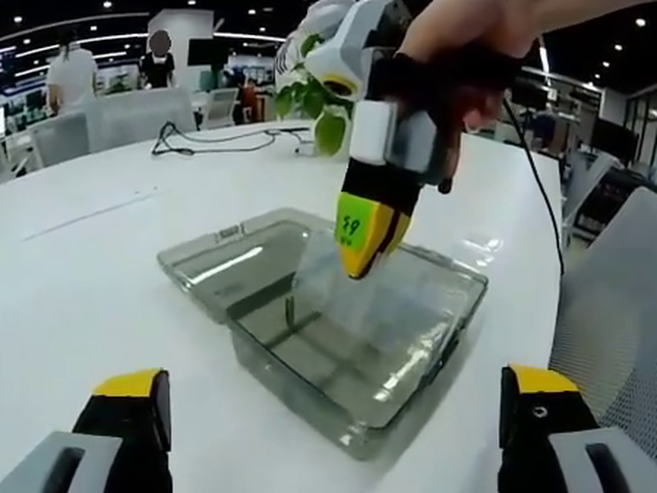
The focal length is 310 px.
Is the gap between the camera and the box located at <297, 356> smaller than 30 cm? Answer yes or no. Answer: Yes.
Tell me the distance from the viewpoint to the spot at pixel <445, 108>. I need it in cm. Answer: 15.0 cm.
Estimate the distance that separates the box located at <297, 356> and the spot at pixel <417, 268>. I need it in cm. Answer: 12.5 cm.
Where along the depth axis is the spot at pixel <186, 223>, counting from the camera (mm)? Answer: 375 mm.
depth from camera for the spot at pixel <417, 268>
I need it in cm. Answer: 25.6 cm.
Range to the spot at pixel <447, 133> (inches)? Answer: 6.1 in.
